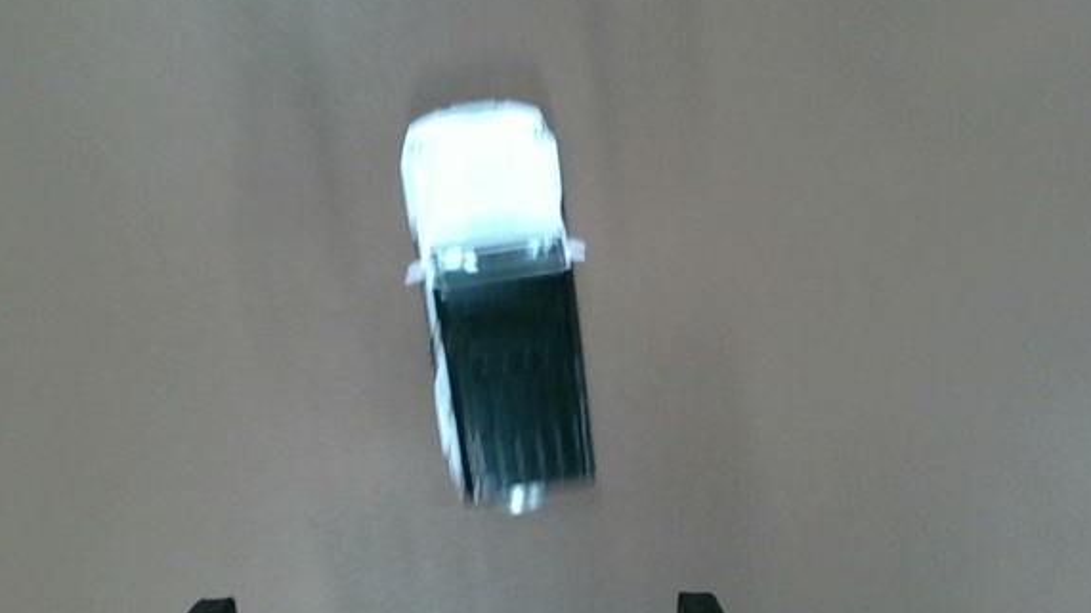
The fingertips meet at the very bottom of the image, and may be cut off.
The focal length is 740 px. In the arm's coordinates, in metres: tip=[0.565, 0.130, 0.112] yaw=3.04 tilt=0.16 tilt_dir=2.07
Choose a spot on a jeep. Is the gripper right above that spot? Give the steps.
Jeep: pixel (501, 314)
Spot straight below the gripper: (453, 458)
Offset right in the picture ~ 0.017 m
Offset up in the picture ~ 0.049 m
Picture right, in the arm's axes = (cos(yaw), sin(yaw)) = (cos(3.04), sin(3.04)) = (-0.995, 0.101)
Picture up, in the arm's axes = (-sin(yaw), cos(yaw)) = (-0.101, -0.995)
Move = offset right * picture right + offset up * picture up = 0.017 * (-0.995, 0.101) + 0.049 * (-0.101, -0.995) = (-0.022, -0.047) m
Goal = tip + move = (0.565, 0.130) + (-0.022, -0.047) = (0.543, 0.083) m
Distance to move = sqrt((-0.022)**2 + (-0.047)**2) = 0.052 m
Lined up (within 0.02 m)? 0.052 >= 0.02, so no
